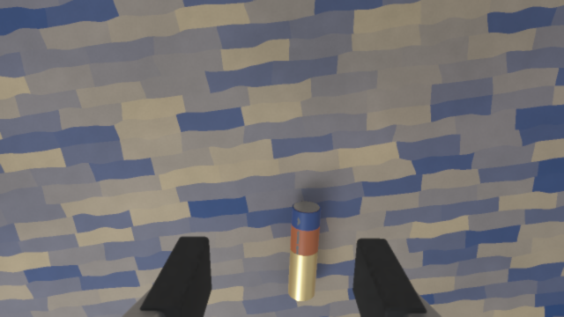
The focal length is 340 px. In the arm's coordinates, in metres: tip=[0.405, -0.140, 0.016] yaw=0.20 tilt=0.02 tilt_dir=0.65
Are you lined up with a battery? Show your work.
Battery: at (304, 250)
Where the gripper would land: (280, 195)
Gap right in the picture ≈ 0.013 m
Gap up in the picture ≈ -0.023 m
Picture right, in the arm's axes = (cos(yaw), sin(yaw)) = (cos(0.20), sin(0.20)) = (0.980, 0.199)
Picture up, in the arm's axes = (-sin(yaw), cos(yaw)) = (-0.199, 0.980)
Move = gap right × picture right + gap up × picture up = 0.013 × (0.980, 0.199) + (-0.023) × (-0.199, 0.980) = (0.017, -0.020) m
New position = tip + move = (0.405, -0.140) + (0.017, -0.020) = (0.422, -0.160) m
Length of the move = √(0.017² + (-0.020)²) = 0.026 m
Lined up (within 0.02 m)? 0.026 ≥ 0.02, so no
